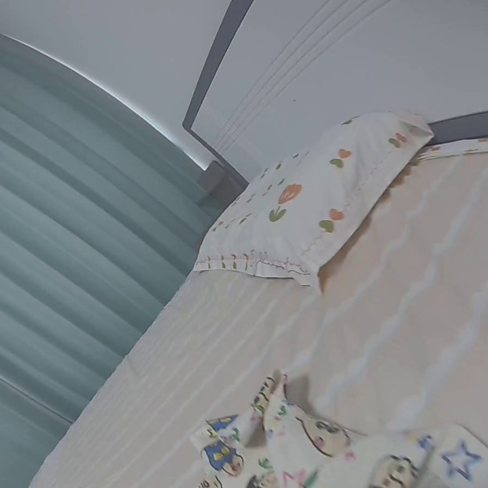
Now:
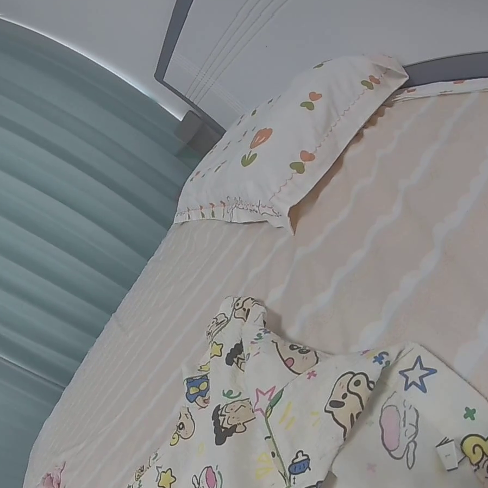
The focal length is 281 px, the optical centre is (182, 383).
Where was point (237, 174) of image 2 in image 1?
[264, 228]
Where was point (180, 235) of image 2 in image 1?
[199, 283]
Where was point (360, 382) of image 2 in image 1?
[403, 468]
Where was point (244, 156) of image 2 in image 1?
[272, 211]
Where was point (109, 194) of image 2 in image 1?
[130, 238]
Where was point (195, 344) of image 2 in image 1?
[214, 401]
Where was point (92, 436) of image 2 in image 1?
[97, 483]
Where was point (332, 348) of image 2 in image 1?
[367, 425]
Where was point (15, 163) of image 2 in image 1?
[41, 199]
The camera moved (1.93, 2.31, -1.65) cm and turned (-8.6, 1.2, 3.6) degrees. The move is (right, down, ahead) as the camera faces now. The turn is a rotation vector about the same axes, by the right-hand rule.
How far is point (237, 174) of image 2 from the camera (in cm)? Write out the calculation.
Same point in image 1: (264, 228)
Lens distortion: too large to triangulate
Depth ≈ 41.0 cm
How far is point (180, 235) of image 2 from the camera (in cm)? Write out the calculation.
Same point in image 1: (199, 283)
Lens distortion: too large to triangulate
Depth ≈ 88.5 cm
